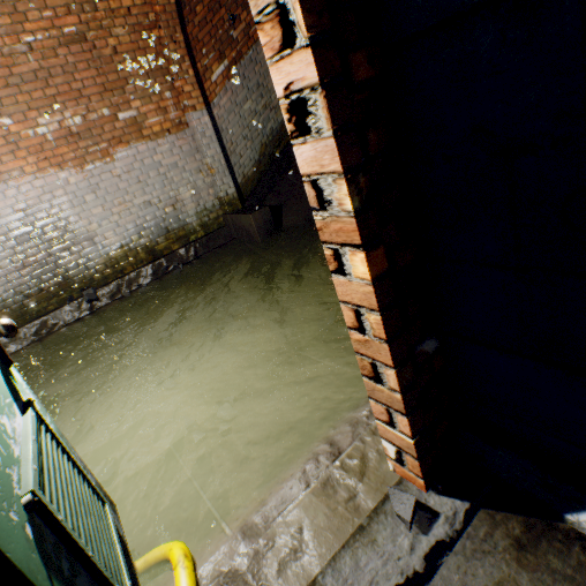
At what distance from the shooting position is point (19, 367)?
435cm

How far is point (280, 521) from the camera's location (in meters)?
1.61

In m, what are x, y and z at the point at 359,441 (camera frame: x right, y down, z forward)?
(0.32, 0.71, 1.85)

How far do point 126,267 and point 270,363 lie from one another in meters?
3.02

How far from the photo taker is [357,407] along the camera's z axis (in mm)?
2106

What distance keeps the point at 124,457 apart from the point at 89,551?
2.07 m

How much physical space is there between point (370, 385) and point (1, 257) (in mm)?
4901

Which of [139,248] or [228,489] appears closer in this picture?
[228,489]

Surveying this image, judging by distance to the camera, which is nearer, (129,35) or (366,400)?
(366,400)

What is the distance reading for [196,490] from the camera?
2.25 m

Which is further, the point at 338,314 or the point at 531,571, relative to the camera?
the point at 338,314

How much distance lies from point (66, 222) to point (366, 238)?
16.0 ft

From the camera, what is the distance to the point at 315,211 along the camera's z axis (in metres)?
1.16

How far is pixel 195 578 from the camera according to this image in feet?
4.85

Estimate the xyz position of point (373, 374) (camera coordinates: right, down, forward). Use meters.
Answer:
(0.29, 0.29, 1.39)

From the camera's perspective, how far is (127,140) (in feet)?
16.1

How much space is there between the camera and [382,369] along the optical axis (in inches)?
52.2

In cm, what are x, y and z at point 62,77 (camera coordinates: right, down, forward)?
(-281, -264, 427)

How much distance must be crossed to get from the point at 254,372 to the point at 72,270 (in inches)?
124

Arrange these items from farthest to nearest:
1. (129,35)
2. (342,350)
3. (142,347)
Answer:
1. (129,35)
2. (142,347)
3. (342,350)

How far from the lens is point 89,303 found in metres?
4.95

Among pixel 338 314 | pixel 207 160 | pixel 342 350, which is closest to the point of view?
pixel 342 350

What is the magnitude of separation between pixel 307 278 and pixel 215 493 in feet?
10.3
